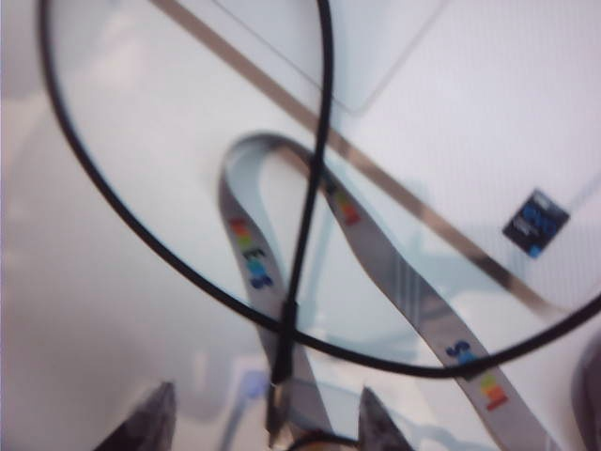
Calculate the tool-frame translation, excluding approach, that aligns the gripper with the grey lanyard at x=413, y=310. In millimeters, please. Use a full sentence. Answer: Aligning the claw with the grey lanyard at x=413, y=310 in the gripper frame takes 45mm to the right and 22mm down.
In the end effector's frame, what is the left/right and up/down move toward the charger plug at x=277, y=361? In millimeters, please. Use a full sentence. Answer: The alignment correction needed for the charger plug at x=277, y=361 in gripper coordinates is 2mm to the left and 36mm down.
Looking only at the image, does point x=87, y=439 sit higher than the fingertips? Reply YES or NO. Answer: NO.
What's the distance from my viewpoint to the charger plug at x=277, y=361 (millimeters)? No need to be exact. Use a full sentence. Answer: The depth of the charger plug at x=277, y=361 is 148mm.
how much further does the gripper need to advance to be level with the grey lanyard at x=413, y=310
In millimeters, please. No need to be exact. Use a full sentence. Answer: Only counting the approach direction, the grey lanyard at x=413, y=310 is forward of the fingertip plane by 50mm.
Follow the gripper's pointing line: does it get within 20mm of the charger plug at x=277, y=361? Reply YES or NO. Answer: NO
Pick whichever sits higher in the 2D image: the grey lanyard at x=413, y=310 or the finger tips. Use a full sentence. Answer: In the 2D image, the grey lanyard at x=413, y=310 appears higher than the finger tips.
